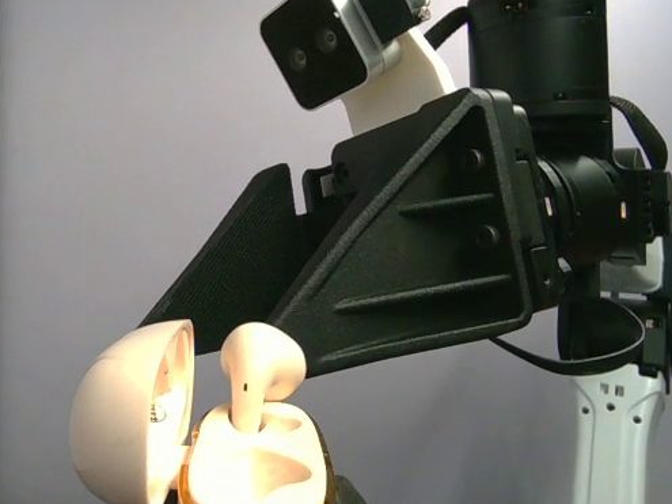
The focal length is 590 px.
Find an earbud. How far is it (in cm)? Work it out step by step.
Pixel: (262, 355)
Opposite edges: (222, 346), (281, 398)
Size in the image = sqrt((281 - 222)**2 + (398 - 346)**2) = 79 px
Actual size ~ 1.6 cm
Distance from the camera = focal length * actual size / size in the image = 590 * 1.6 / 79 = 11.9 cm
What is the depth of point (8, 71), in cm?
90.7
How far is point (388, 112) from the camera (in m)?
0.222
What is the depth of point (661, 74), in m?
0.658
